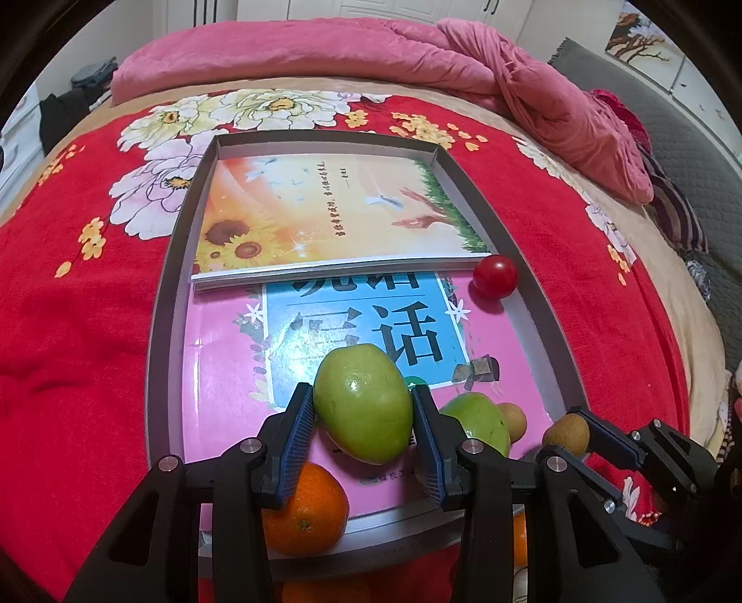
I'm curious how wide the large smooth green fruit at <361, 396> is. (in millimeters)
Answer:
37 millimeters
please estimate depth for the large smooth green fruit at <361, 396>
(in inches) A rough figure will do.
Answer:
4 inches
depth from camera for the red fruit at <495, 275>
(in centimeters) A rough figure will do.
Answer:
17 centimeters
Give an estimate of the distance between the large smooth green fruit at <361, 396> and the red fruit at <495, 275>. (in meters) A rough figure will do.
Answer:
0.13 meters
